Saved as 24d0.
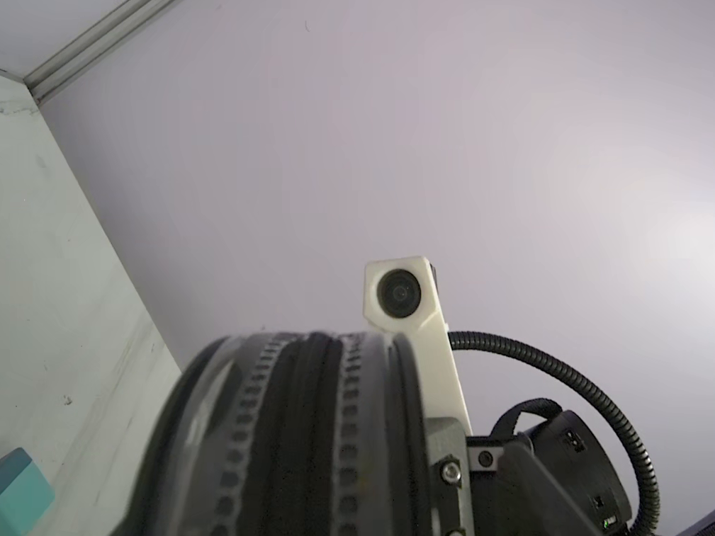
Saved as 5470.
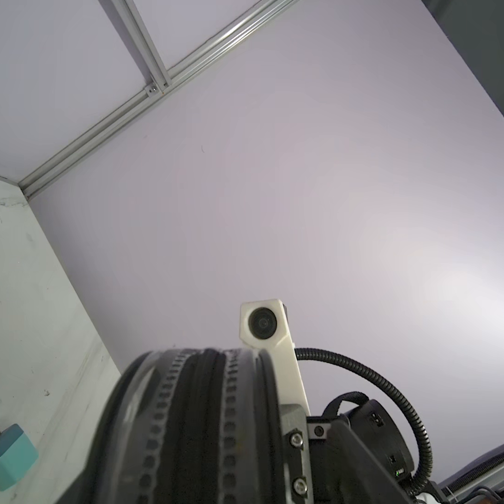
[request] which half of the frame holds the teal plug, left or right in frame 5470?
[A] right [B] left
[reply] B
